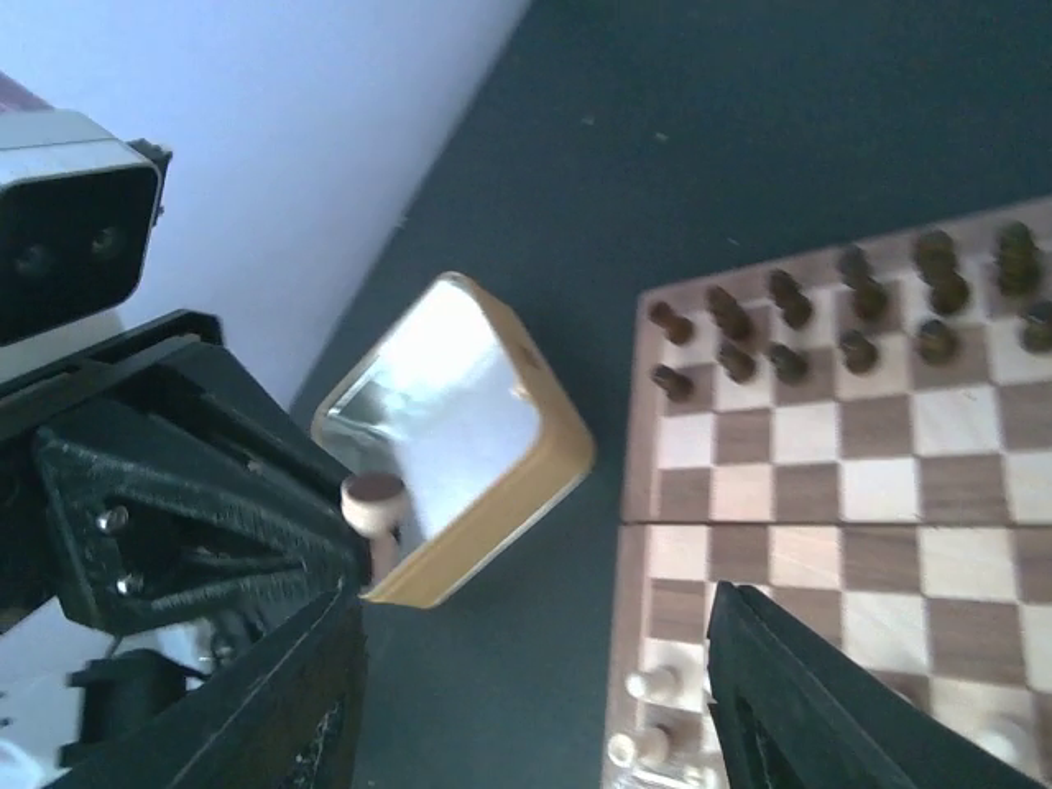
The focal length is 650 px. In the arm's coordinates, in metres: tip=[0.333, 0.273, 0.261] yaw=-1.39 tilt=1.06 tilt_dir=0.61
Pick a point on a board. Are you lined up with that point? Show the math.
Board: pixel (881, 497)
Where the gripper would land if it went straight down: (882, 681)
Offset right in the image ~ 0.019 m
Offset up in the image ~ 0.073 m
Image right, in the arm's axes = (cos(yaw), sin(yaw)) = (cos(-1.39), sin(-1.39)) = (0.180, -0.984)
Image up, in the arm's axes = (-sin(yaw), cos(yaw)) = (0.984, 0.180)
Move = offset right * image right + offset up * image up = 0.019 * (0.180, -0.984) + 0.073 * (0.984, 0.180) = (0.075, -0.006) m
Target = tip + move = (0.333, 0.273) + (0.075, -0.006) = (0.408, 0.267) m
Distance to move = sqrt(0.075**2 + (-0.006)**2) = 0.075 m
Lined up (within 0.02 m)? 0.075 >= 0.02, so no
